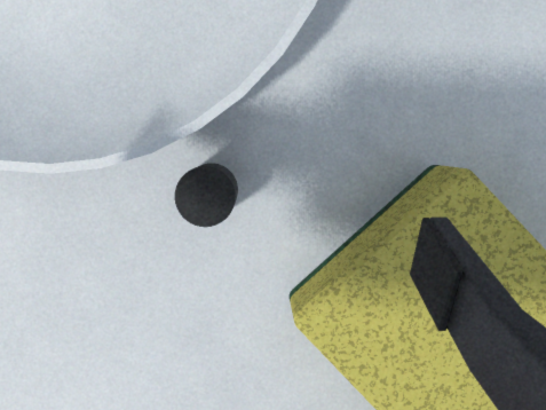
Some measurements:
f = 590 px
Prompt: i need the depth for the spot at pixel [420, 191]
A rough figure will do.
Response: Around 20 centimeters

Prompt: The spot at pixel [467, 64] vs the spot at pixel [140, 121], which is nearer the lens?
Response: The spot at pixel [140, 121]

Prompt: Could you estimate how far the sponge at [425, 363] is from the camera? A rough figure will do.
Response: Around 19 centimeters

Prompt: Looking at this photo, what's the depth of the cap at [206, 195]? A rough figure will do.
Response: Around 19 centimeters

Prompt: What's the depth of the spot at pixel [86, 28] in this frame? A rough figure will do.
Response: Around 20 centimeters

